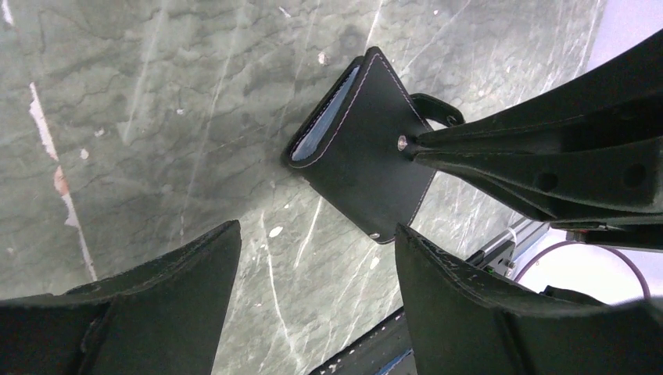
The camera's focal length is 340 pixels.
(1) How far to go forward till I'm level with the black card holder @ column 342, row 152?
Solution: 3.8 cm
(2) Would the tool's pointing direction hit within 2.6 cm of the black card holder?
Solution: yes
